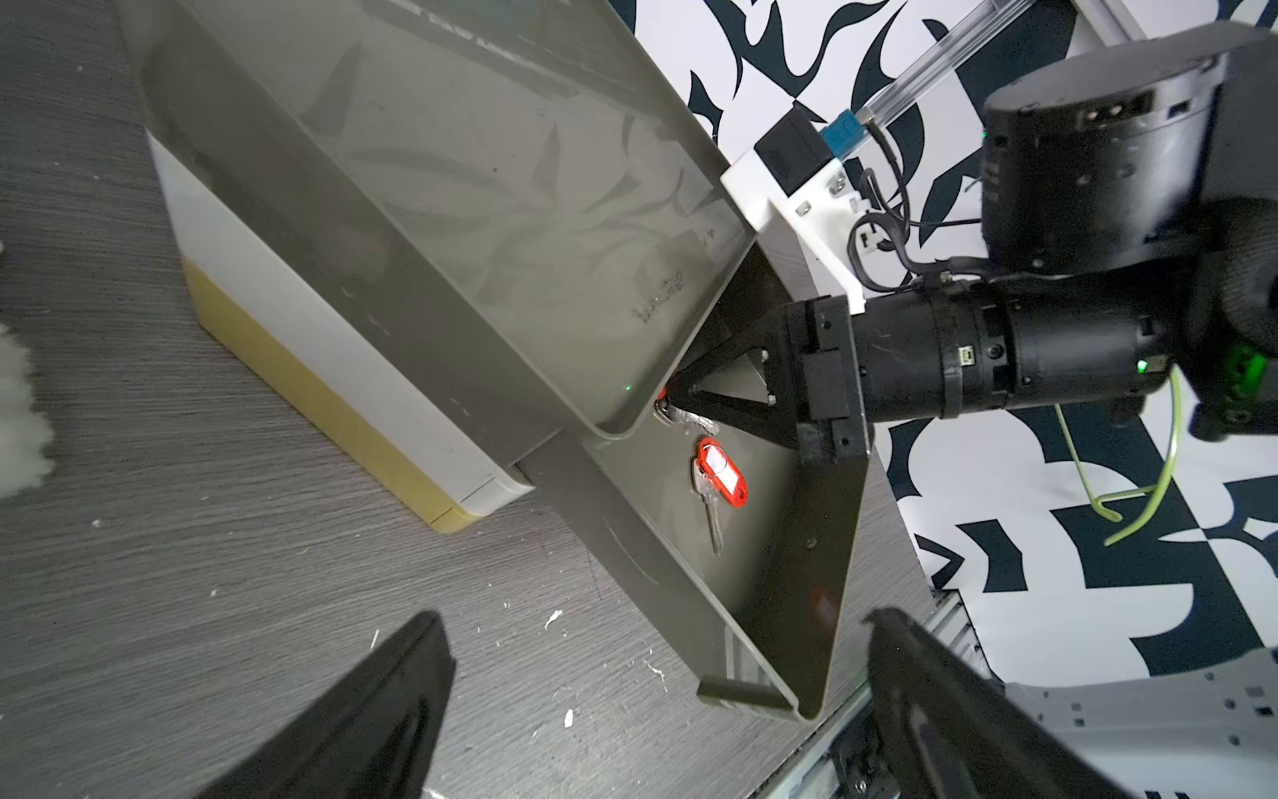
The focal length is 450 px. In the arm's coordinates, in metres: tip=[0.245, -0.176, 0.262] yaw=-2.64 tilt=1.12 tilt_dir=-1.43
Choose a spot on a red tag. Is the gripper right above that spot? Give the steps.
Red tag: at (716, 464)
Where the gripper would land: (407, 653)
Error right in the picture ~ 0.119 m
Error up in the picture ~ 0.092 m
Picture right, in the arm's axes = (cos(yaw), sin(yaw)) = (cos(-2.64), sin(-2.64)) = (-0.877, -0.481)
Picture up, in the arm's axes = (-sin(yaw), cos(yaw)) = (0.481, -0.877)
Move = error right * picture right + error up * picture up = 0.119 * (-0.877, -0.481) + 0.092 * (0.481, -0.877) = (-0.060, -0.138) m
Goal = tip + move = (0.245, -0.176) + (-0.060, -0.138) = (0.185, -0.314) m
Distance to move = sqrt((-0.060)**2 + (-0.138)**2) = 0.150 m
Lined up (within 0.02 m)? 0.150 >= 0.02, so no
